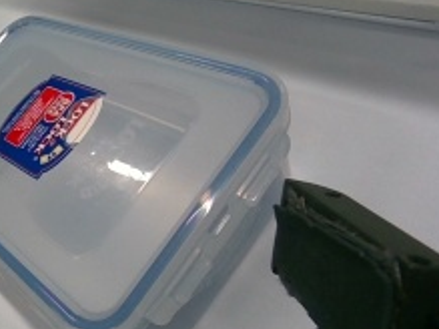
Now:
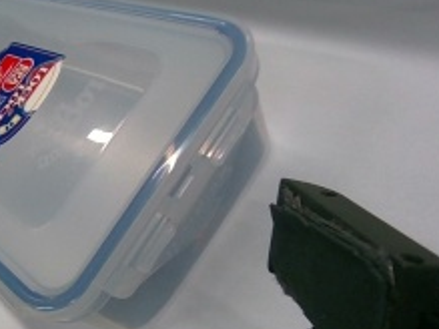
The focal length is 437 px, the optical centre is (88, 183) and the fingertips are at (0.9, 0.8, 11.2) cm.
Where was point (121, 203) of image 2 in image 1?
[162, 237]
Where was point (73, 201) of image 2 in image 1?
[115, 232]
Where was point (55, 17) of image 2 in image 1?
[95, 54]
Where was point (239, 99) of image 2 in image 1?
[273, 146]
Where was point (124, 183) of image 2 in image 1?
[165, 218]
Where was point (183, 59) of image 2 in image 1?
[221, 105]
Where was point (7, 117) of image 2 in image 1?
[48, 147]
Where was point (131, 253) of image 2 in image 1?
[171, 284]
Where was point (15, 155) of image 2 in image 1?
[57, 184]
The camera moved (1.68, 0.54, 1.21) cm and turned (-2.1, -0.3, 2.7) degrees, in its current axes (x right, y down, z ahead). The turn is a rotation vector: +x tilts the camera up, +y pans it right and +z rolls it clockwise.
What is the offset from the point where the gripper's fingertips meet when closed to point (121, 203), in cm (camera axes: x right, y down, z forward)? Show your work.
Same point in image 1: (162, 237)
Lens distortion: small
Without the rotation = (162, 237) rotated by (2.1, 0.3, -2.7) degrees = (166, 217)
Parallax in x = 166 - 121 = 45 px
Pixels from centre = 166 - 88 = 78 px
Depth = (focal length · move right - pixels from centre · move ahead) / parallax = (437 · 1.68 - 78 · 1.21) / 45 = (734.16 - 94.38) / 45 = 639.78 / 45 = 14.2 cm
Right of the camera = (x - centre x) · depth / focal length = (121 - 88) · 14.2 / 437 = 1.1 cm
Down from the camera = (y - centre y) · depth / focal length = (203 - 183) · 14.2 / 437 = 0.6 cm
Offset = (right, down, depth) - fingertips = (1.1, 0.6, 14.2) - (0.9, 0.8, 11.2) = (0.2, -0.2, 3.0) cm
Between the fingers? no
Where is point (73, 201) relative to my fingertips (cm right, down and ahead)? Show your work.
Same point in image 1: (115, 232)
Lens distortion: small
Without the rotation = (115, 232) rotated by (2.1, 0.3, -2.7) degrees = (119, 214)
Parallax in x = 119 - 73 = 46 px
Pixels from centre = 119 - 88 = 31 px
Depth = (focal length · move right - pixels from centre · move ahead) / parallax = (437 · 1.68 - 31 · 1.21) / 46 = (734.16 - 37.51) / 46 = 696.65 / 46 = 15.1 cm
Right of the camera = (x - centre x) · depth / focal length = (73 - 88) · 15.1 / 437 = -0.5 cm
Down from the camera = (y - centre y) · depth / focal length = (201 - 183) · 15.1 / 437 = 0.6 cm
Offset = (right, down, depth) - fingertips = (-0.5, 0.6, 15.1) - (0.9, 0.8, 11.2) = (-1.4, -0.2, 3.9) cm
Between the fingers? no
